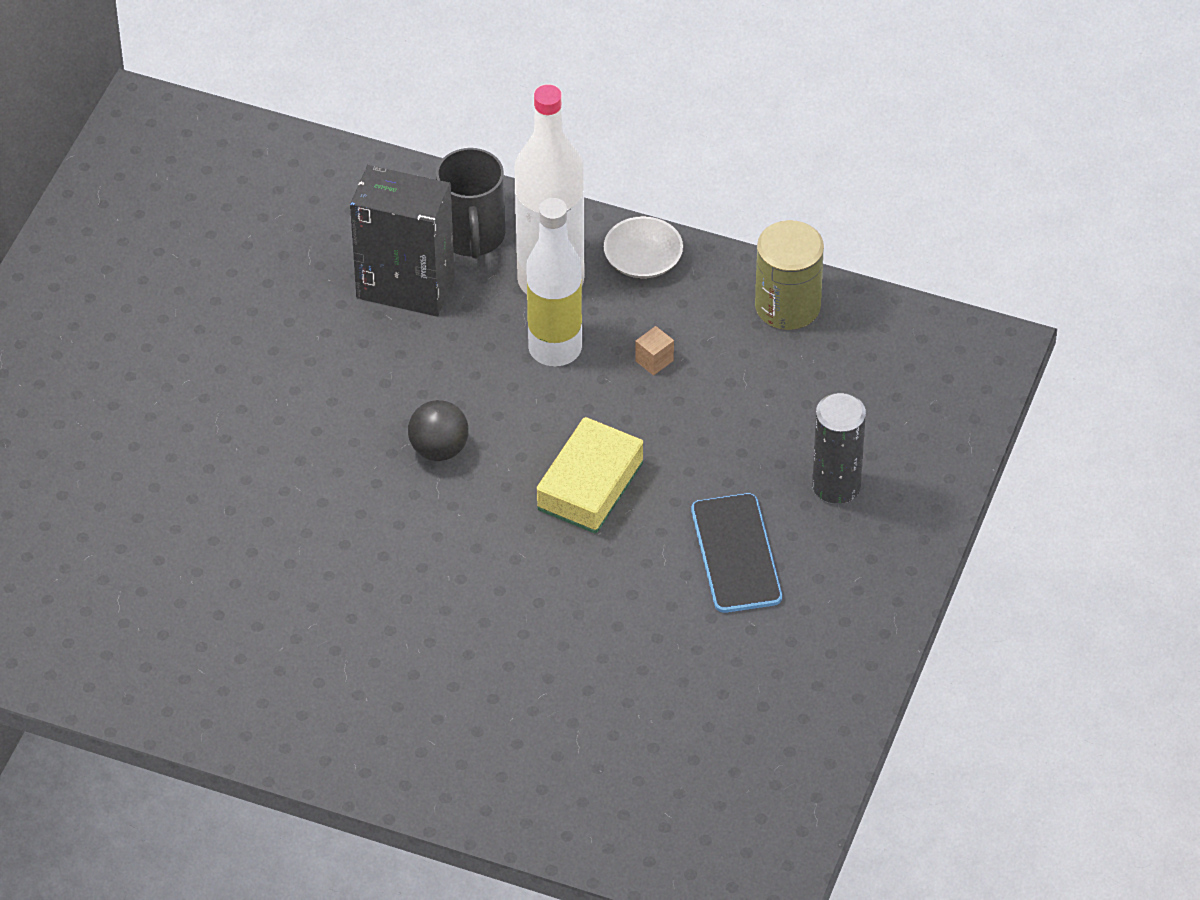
Estimate the true distance between pixel x=709, y=295 and the phone @ x=736, y=553. No need to be exact. Don't use digits.
Thirty-seven centimetres
In terms of distance to the camera, which is greater: pixel x=1101, y=394 or the phone @ x=736, y=553?
Pixel x=1101, y=394
The sponge @ x=590, y=475 and the mug @ x=475, y=200: distance? No need to be exact. Don't use digits.
Thirty-eight centimetres
